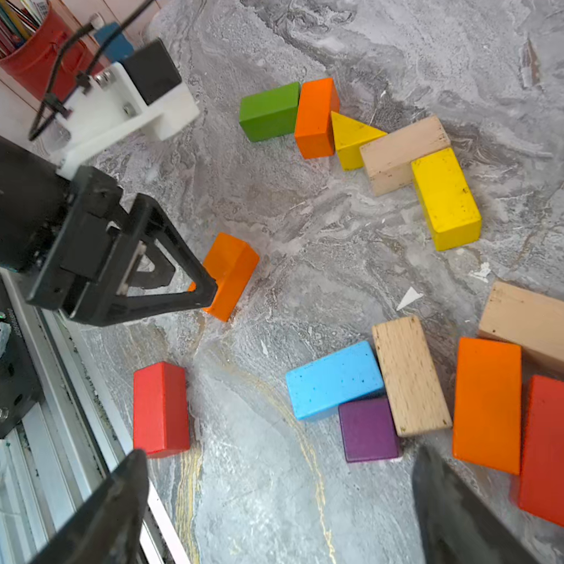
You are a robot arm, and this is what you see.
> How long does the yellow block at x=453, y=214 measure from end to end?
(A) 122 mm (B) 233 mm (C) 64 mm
(C)
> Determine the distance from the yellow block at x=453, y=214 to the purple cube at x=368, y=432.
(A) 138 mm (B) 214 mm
(A)
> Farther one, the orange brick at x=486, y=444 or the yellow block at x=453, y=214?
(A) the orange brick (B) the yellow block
(B)
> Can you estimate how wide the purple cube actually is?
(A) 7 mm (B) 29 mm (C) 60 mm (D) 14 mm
(B)
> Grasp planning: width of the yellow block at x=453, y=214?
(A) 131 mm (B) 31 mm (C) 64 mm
(B)
